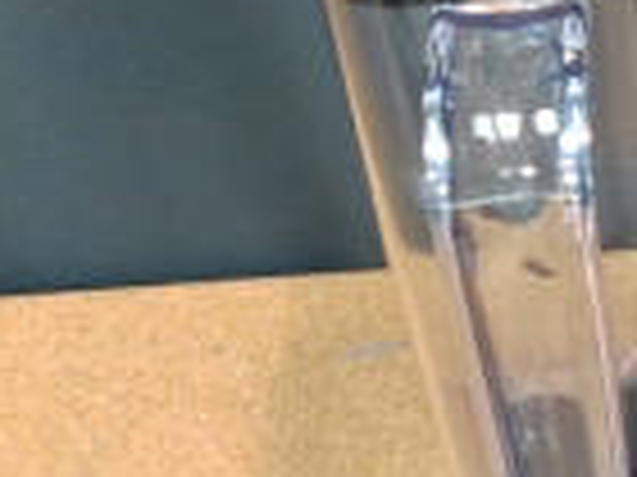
(1) When you look at this photo, can you tell me which of the two, the surface at <429, 424> or the surface at <593, 429>, is positioned farther away from the camera that took it? Format: JSON
Solution: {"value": "surface at <429, 424>"}
(2) distance camera the surface at <575, 265>
(Unit: metres) Format: JSON
Solution: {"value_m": 0.230}
(3) What is the true 3D distance from the surface at <566, 220> to the surface at <593, 429>, in metres? Format: JSON
Solution: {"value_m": 0.052}
(4) Out of the surface at <361, 252> and the surface at <566, 220>, which is closer in? Format: JSON
Solution: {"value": "surface at <566, 220>"}
(5) What is the distance between the surface at <575, 265> and the surface at <370, 429>, measured point to point, in metres? Format: JSON
Solution: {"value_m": 0.312}
(6) Please estimate how far the surface at <125, 315> lies from the surface at <361, 252>. (Unit: metres) Format: JSON
Solution: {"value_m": 0.104}
(7) how far away is the surface at <125, 315> from the camera in this shot
(Unit: metres) Format: JSON
Solution: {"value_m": 0.608}
